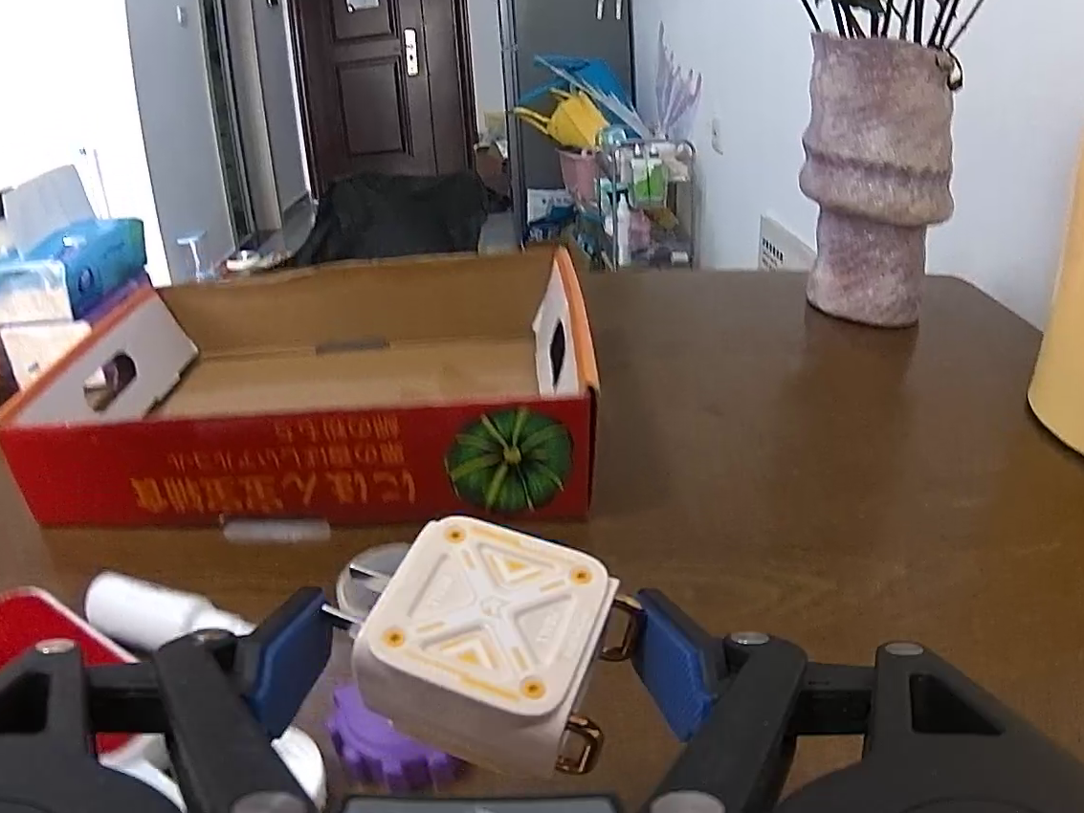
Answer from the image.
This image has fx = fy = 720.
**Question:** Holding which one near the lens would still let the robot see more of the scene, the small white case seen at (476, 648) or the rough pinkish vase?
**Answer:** the small white case

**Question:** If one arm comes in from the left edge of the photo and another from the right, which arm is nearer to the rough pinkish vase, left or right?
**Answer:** right

